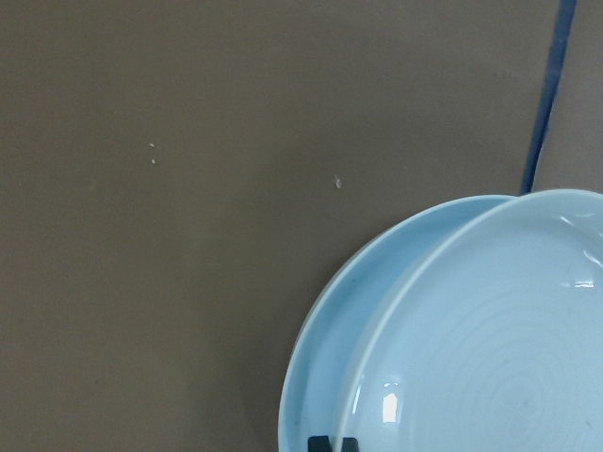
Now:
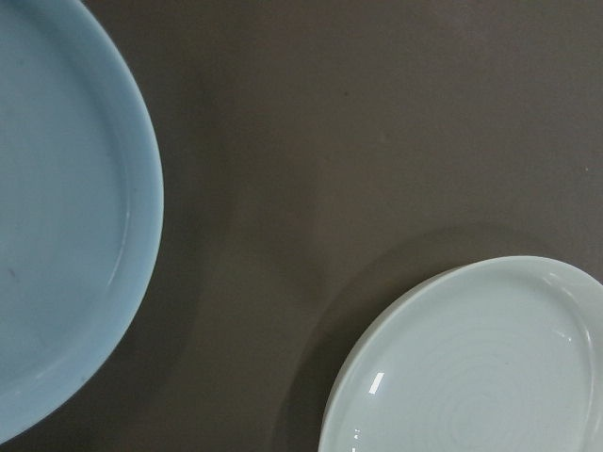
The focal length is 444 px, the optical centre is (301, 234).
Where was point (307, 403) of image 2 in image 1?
out of view
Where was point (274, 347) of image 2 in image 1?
out of view
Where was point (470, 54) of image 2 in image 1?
out of view
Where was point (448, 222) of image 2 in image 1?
out of view
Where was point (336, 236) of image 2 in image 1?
out of view
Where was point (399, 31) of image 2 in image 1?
out of view
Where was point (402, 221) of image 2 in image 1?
out of view
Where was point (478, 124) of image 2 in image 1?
out of view
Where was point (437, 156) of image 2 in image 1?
out of view
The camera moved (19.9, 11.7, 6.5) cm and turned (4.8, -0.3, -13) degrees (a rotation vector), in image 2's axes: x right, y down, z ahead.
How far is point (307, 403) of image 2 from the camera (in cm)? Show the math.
Match in image 1: out of view, so can't triangulate
Depth ≈ 20.8 cm
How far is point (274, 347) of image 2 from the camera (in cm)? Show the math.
Match in image 1: out of view, so can't triangulate
Depth ≈ 20.1 cm
